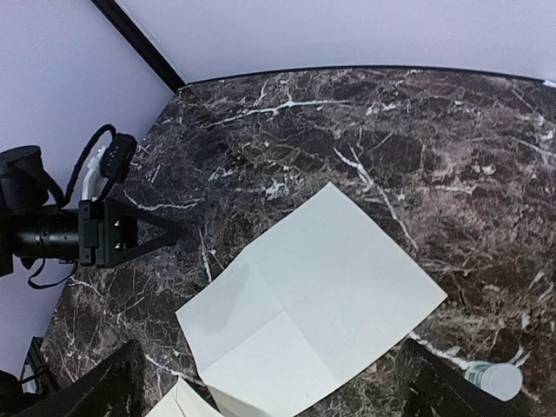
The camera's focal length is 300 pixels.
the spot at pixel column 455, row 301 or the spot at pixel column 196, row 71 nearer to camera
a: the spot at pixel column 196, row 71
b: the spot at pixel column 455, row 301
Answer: b
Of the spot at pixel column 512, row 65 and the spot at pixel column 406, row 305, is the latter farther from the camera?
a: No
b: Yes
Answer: a
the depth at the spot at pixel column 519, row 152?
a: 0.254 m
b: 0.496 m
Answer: a
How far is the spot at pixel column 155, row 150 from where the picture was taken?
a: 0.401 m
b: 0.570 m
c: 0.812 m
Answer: b
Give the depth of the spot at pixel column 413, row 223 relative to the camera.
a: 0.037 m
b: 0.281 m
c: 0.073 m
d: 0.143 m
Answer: b
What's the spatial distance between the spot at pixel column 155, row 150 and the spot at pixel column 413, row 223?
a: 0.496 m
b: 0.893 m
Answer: a
